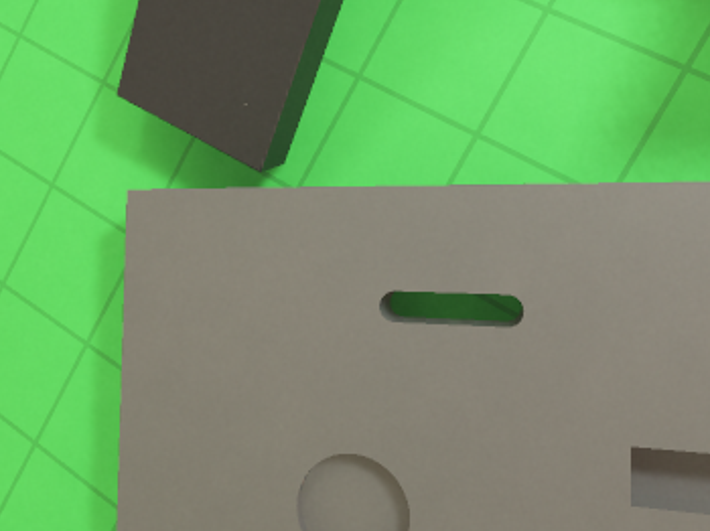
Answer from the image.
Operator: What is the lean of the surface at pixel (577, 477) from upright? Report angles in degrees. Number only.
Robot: 90
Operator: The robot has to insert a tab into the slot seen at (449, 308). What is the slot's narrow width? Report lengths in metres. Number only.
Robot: 0.008
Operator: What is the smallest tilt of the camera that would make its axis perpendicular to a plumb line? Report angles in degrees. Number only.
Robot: 78
